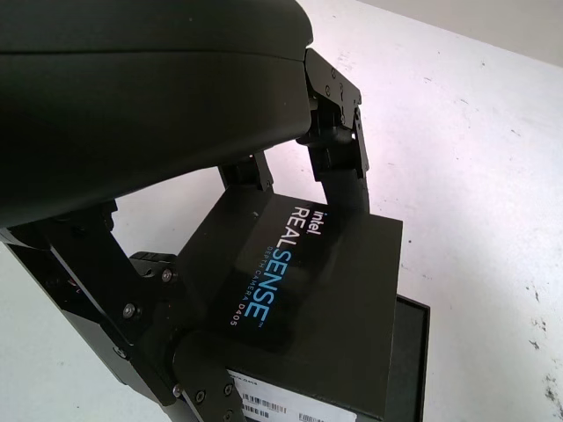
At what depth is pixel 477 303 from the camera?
0.735ft

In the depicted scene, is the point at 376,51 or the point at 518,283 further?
the point at 376,51

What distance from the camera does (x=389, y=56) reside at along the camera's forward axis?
0.382 meters

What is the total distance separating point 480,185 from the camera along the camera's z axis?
284 mm

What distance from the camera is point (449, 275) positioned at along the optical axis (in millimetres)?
232

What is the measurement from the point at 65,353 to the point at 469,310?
23.1 cm

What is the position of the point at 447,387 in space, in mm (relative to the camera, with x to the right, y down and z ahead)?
(93, 100, 190)

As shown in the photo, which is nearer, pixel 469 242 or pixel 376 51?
pixel 469 242

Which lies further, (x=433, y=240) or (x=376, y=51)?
(x=376, y=51)

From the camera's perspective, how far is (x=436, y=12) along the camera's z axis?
43.9 centimetres

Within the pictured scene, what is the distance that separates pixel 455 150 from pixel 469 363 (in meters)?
0.179

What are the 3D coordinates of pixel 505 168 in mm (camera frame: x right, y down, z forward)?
(197, -35, 300)

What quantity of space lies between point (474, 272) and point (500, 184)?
0.323 ft

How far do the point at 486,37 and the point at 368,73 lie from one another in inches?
8.18

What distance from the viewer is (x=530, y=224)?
268 mm

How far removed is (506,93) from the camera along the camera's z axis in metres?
0.369

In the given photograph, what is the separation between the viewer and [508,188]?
287 millimetres

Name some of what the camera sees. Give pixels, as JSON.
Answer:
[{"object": "black box lid", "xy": [299, 289]}]
